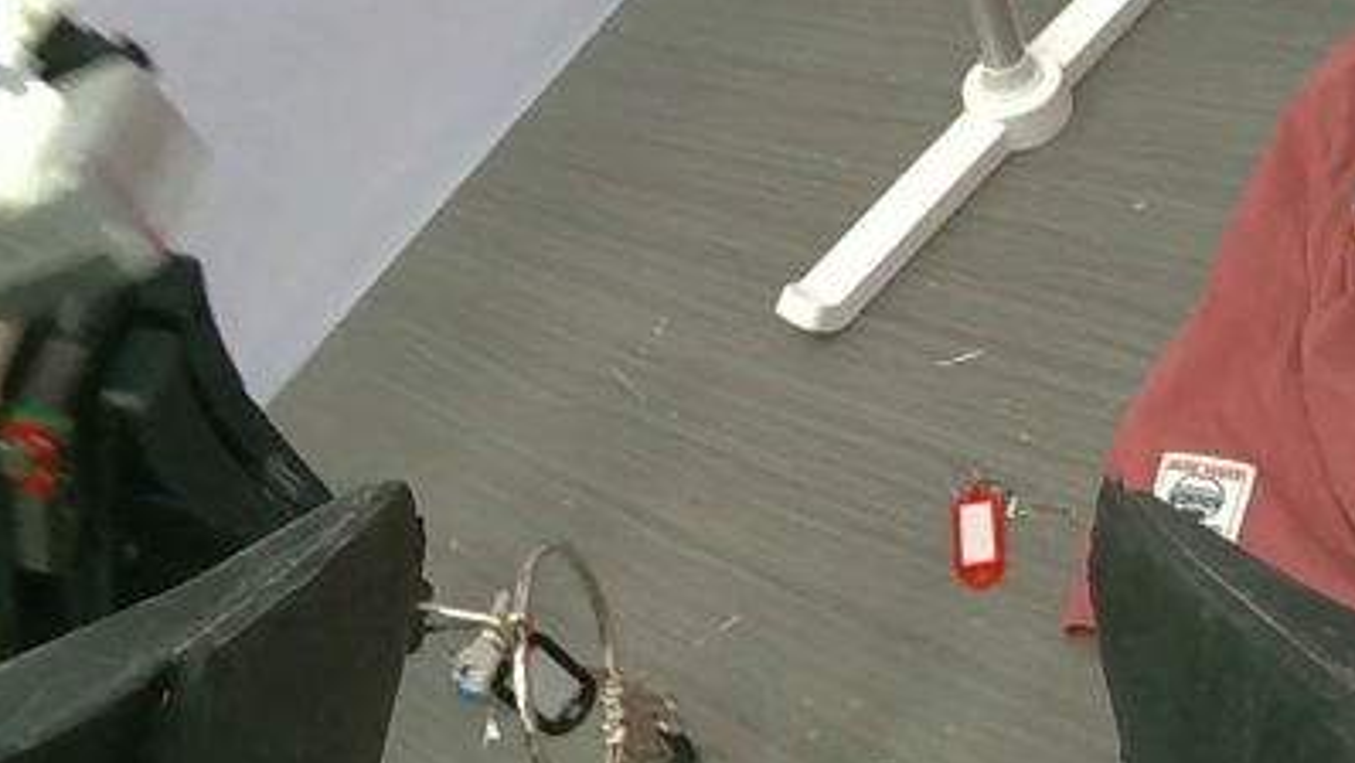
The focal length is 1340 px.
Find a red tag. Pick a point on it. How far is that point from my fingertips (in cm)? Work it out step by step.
Where the fingertips would meet: pixel (748, 517), depth ≈ 14.9 cm
Red tag: pixel (978, 512), depth ≈ 60.5 cm
Ahead = object depth - fingertip depth = 60.5 - 14.9 = 45.6 cm
Right of the fingertips ≈ 9.7 cm
Down from the fingertips ≈ 5.3 cm
Straight-line distance = √(ahead² + right² + down²) = √(45.6² + 9.7² + 5.3²) = 46.9 cm
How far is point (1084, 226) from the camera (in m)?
0.69
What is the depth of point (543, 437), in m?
0.75
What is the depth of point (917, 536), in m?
0.61
